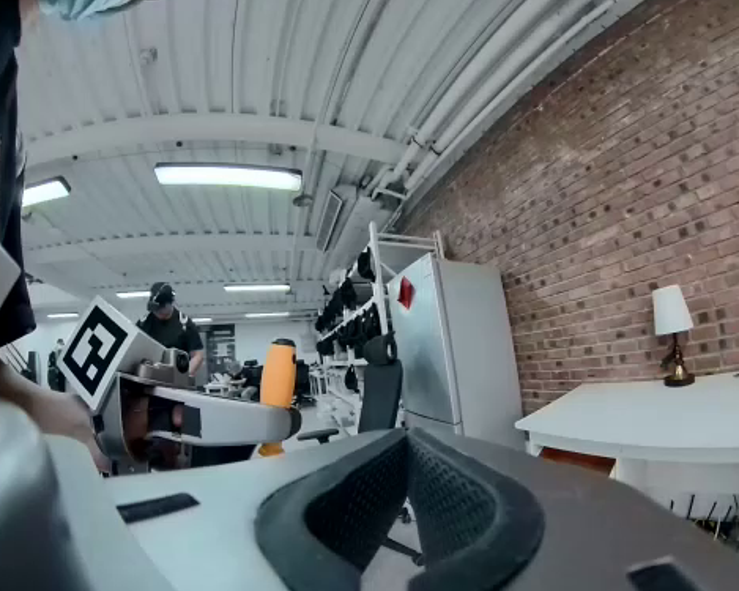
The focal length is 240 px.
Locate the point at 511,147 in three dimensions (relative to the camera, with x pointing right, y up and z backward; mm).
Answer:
(910, 1021, -1288)

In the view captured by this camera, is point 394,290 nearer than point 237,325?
Yes

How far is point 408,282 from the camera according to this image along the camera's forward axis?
1327 mm

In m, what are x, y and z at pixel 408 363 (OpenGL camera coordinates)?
(0.228, -0.403, -1.360)

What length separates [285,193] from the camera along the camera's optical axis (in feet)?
8.811

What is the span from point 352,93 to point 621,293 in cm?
220.3

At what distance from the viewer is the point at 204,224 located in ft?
9.829

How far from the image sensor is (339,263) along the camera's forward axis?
155.67 inches

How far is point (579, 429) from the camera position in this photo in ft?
1.601

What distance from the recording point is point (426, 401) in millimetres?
1188

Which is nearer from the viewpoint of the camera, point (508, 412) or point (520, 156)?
point (508, 412)

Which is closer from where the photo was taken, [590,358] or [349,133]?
[590,358]

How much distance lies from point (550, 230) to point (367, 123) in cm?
174.3

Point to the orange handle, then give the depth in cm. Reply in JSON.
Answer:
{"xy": [278, 375], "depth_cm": 18.6}

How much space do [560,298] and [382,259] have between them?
1243 millimetres

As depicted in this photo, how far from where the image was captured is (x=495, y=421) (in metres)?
1.060

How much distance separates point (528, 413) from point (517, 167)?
1.588m

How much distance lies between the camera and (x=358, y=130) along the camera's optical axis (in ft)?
6.387
